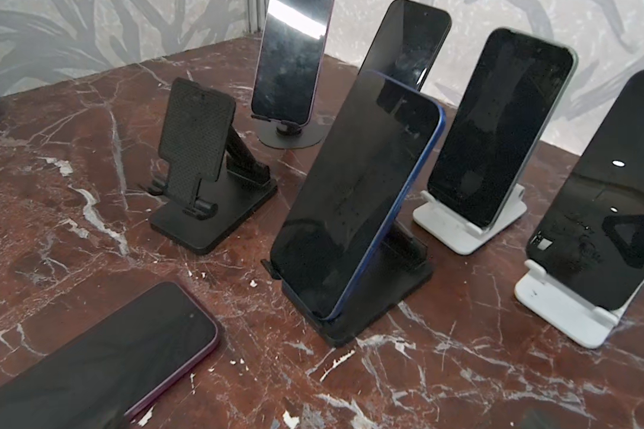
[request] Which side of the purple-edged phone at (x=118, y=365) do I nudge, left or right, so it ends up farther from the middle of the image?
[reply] right
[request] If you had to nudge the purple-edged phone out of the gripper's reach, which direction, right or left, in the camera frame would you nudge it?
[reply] left
